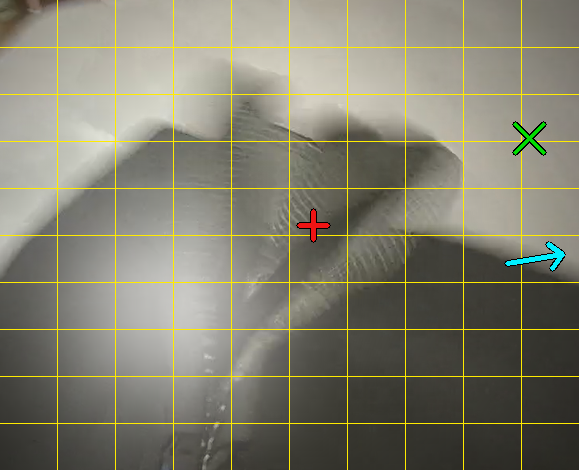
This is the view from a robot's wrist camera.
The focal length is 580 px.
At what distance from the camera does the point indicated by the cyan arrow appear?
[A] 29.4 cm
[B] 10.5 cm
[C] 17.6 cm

[C] 17.6 cm

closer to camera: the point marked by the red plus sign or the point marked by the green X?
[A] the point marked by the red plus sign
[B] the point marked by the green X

[A] the point marked by the red plus sign

